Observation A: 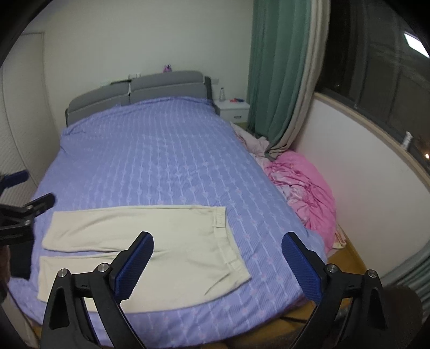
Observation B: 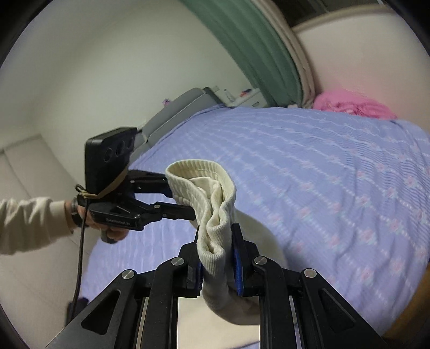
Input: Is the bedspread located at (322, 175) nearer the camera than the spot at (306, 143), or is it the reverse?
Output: Checking the bedspread located at (322, 175) against the spot at (306, 143), the one with less depth is the bedspread located at (322, 175).
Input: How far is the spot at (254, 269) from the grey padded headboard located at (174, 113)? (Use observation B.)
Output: The estimated distance from the grey padded headboard located at (174, 113) to the spot at (254, 269) is 1.89 m.
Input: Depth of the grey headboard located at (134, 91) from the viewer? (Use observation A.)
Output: The estimated depth of the grey headboard located at (134, 91) from the camera is 1.44 m.
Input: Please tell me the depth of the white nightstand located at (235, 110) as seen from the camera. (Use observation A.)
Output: The scene depth at the white nightstand located at (235, 110) is 1.91 m.
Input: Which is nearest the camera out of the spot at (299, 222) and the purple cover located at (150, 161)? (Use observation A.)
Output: Of the spot at (299, 222) and the purple cover located at (150, 161), the camera is closer to the spot at (299, 222).
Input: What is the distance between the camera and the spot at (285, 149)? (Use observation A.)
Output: The scene depth at the spot at (285, 149) is 1.49 m.
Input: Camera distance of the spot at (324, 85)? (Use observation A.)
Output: Relative to the camera, the spot at (324, 85) sits at a depth of 0.99 m.
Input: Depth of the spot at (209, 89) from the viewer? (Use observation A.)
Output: The spot at (209, 89) sits 1.69 m from the camera.
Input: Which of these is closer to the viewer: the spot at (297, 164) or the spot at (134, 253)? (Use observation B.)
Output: Between the spot at (297, 164) and the spot at (134, 253), the one closer to the camera is the spot at (297, 164).
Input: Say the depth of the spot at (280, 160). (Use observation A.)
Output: The image puts the spot at (280, 160) at a depth of 1.47 m.
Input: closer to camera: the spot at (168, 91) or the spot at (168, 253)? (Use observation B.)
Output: Of the spot at (168, 91) and the spot at (168, 253), the one in front from the camera's view is the spot at (168, 253).
